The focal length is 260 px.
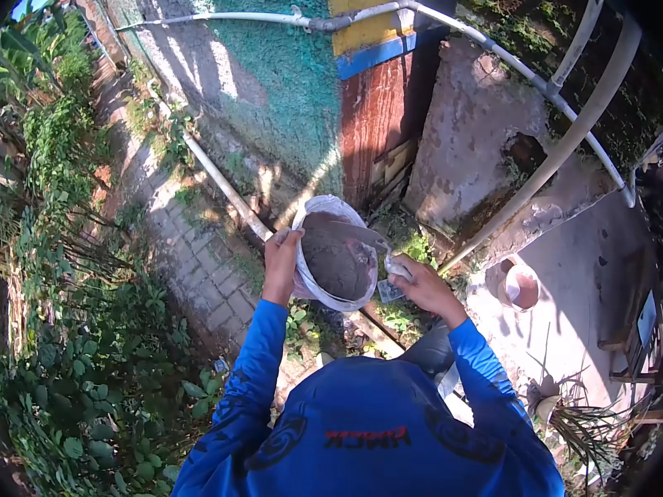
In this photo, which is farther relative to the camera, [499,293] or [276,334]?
[499,293]

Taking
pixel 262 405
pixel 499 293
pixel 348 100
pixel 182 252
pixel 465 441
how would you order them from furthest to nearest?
1. pixel 182 252
2. pixel 499 293
3. pixel 348 100
4. pixel 262 405
5. pixel 465 441

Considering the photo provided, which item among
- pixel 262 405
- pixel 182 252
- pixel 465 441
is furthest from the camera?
pixel 182 252

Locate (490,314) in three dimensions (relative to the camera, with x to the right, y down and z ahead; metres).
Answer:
(0.840, 0.342, 1.126)

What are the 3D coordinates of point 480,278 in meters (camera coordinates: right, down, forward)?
(0.791, 0.154, 1.185)

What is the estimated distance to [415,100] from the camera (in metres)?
0.826

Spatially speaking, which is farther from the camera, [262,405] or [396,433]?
[262,405]

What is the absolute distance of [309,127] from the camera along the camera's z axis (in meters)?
0.784

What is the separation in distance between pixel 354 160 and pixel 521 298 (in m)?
1.074

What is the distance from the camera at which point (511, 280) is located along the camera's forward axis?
1.118 metres

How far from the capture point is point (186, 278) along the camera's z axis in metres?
1.530

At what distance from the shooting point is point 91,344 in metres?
0.464

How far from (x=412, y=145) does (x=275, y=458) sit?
1128 mm

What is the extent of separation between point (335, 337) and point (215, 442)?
1.213 m

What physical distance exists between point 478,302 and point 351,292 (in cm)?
94.9

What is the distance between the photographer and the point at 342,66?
45.8 cm

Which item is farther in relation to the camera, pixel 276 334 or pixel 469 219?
pixel 469 219

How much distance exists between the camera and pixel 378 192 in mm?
1151

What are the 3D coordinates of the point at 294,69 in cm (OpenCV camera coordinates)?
(-9.5, -49.2, 57.4)

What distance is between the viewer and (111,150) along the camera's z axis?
7.186ft

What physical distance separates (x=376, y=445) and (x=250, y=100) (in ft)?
3.977

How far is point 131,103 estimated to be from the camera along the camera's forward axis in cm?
262.1

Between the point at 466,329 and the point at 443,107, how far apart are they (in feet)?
2.051
